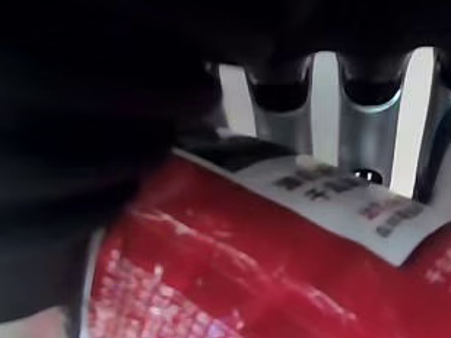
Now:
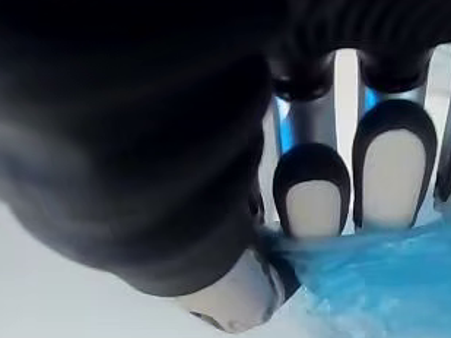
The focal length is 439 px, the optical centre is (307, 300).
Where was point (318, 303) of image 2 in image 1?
moved
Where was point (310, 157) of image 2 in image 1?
moved
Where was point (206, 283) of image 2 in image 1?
on the gripper
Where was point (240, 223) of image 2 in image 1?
on the gripper
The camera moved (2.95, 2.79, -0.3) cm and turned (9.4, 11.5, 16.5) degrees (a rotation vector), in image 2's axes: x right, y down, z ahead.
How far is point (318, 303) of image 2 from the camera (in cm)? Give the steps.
Match in image 1: it moved, so can't triangulate
Depth by eye ~ 11.9 cm
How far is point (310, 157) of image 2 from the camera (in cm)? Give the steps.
Match in image 1: it moved, so can't triangulate
Depth by eye ~ 9.0 cm
